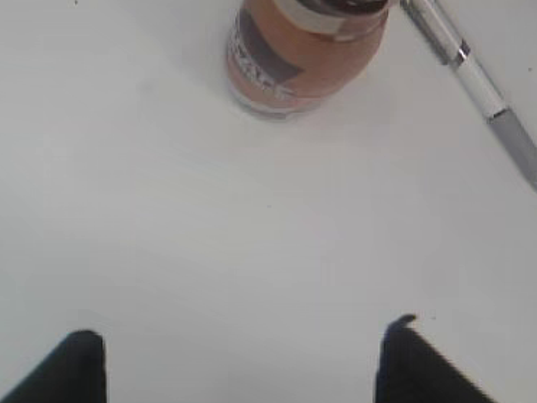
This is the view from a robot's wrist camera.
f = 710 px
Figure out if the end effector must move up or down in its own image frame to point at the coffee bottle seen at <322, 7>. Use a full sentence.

Aiming the end effector at the coffee bottle seen at <322, 7> requires, in the camera image, a move up.

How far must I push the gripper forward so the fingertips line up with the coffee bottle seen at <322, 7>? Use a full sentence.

Counting only the direction the gripper points, the coffee bottle seen at <322, 7> is ahead of the jaw tips by 13.7 centimeters.

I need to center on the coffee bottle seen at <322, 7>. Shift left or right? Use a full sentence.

To reach the coffee bottle seen at <322, 7>, the hand has to go right.

